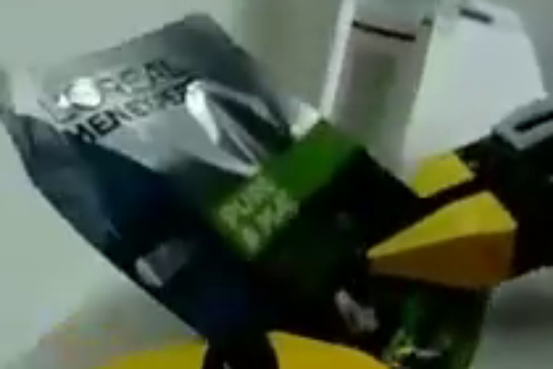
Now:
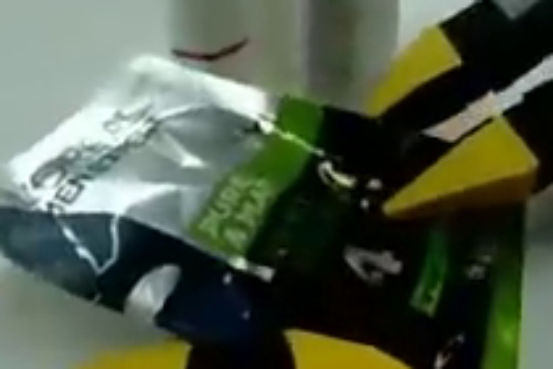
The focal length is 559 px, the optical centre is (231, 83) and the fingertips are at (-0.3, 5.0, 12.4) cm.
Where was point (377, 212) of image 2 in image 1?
[368, 259]
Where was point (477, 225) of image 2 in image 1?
[444, 309]
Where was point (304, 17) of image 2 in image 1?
[341, 93]
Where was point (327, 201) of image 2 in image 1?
[331, 235]
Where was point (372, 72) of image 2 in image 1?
[391, 150]
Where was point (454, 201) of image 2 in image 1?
[434, 267]
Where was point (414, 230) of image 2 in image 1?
[395, 293]
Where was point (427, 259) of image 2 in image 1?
[400, 326]
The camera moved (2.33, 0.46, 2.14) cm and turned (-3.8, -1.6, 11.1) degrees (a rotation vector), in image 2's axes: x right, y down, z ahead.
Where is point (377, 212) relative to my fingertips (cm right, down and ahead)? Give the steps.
In image 1: (368, 259)
Lens distortion: too large to triangulate
Depth ≈ 15.8 cm
Right of the camera ≈ 4.3 cm
Down from the camera ≈ 3.8 cm
From the fingertips = (right, down, depth) - fingertips = (4.3, 3.8, 15.8) - (-0.3, 5.0, 12.4) = (4.6, -1.2, 3.4) cm
Is that point where the fingertips would close? no
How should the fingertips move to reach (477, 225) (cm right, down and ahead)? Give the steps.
In image 1: (444, 309)
Lens distortion: too large to triangulate
Depth ≈ 15.7 cm
Right of the camera ≈ 7.6 cm
Down from the camera ≈ 4.4 cm
From the fingertips = (right, down, depth) - fingertips = (7.6, 4.4, 15.7) - (-0.3, 5.0, 12.4) = (7.9, -0.6, 3.3) cm
Is that point where the fingertips would close? no
